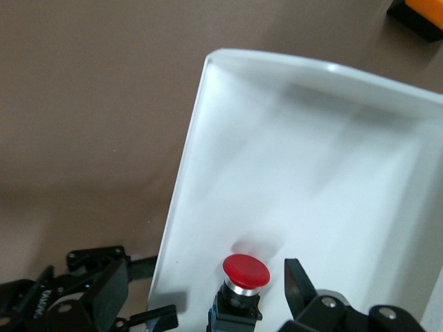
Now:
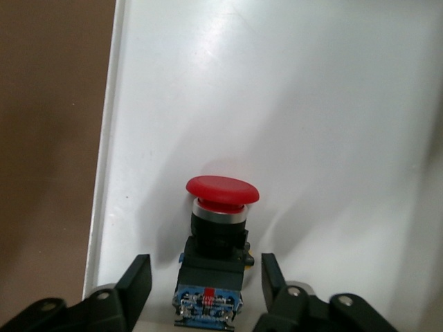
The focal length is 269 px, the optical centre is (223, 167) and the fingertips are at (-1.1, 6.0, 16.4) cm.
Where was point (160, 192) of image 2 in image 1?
[200, 259]
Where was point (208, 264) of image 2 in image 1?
[233, 318]
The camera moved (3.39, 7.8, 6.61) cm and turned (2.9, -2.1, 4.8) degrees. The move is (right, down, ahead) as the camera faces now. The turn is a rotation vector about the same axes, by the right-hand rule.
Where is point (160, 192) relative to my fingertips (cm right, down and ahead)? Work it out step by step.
Same point in image 1: (200, 259)
Lens distortion: small
Corrected for the turn = (200, 259) rotated by (-2.9, 2.1, -4.8) degrees = (218, 276)
Shift in y = 276 - 192 = 84 px
Pixels from centre = 276 - 167 = 109 px
Depth = (focal length * move down - pixels from centre * move ahead) / shift = (269 * 7.8 - 109 * 6.61) / 84 = (2098.2 - 720.49) / 84 = 1377.71 / 84 = 16.4 cm
Right of the camera = (x - centre x) * depth / focal length = (160 - 223) * 16.4 / 269 = -3.8 cm
Down from the camera = (y - centre y) * depth / focal length = (192 - 167) * 16.4 / 269 = 1.5 cm
Offset = (right, down, depth) - fingertips = (-3.8, 1.5, 16.4) - (-1.1, 6.0, 16.4) = (-2.7, -4.5, 0.0) cm
Between the fingers? no
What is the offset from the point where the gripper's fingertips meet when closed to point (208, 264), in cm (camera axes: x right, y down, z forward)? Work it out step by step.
Same point in image 1: (233, 318)
Lens distortion: small
Corrected for the turn = (233, 318) rotated by (-2.9, 2.1, -4.8) degrees = (257, 335)
Shift in y = 335 - 264 = 71 px
Pixels from centre = 335 - 167 = 168 px
Depth = (focal length * move down - pixels from centre * move ahead) / shift = (269 * 7.8 - 168 * 6.61) / 71 = (2098.2 - 1110.48) / 71 = 987.72 / 71 = 13.9 cm
Right of the camera = (x - centre x) * depth / focal length = (208 - 223) * 13.9 / 269 = -0.8 cm
Down from the camera = (y - centre y) * depth / focal length = (264 - 167) * 13.9 / 269 = 5.0 cm
Offset = (right, down, depth) - fingertips = (-0.8, 5.0, 13.9) - (-1.1, 6.0, 16.4) = (0.3, -1.0, -2.5) cm
Between the fingers? maybe
